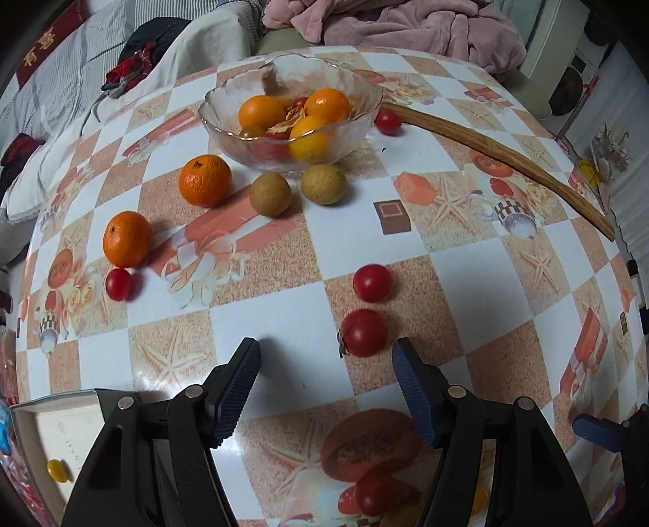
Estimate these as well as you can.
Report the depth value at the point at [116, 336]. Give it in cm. About 12.1cm.
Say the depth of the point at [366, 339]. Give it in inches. I'd say 4.3in.
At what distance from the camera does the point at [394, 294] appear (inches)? 5.3in or so.
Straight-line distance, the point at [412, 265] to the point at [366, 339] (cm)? Somewhere around 5.7cm.
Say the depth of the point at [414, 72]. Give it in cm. Roughly 23.8cm from the viewpoint.
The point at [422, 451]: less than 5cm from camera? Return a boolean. False
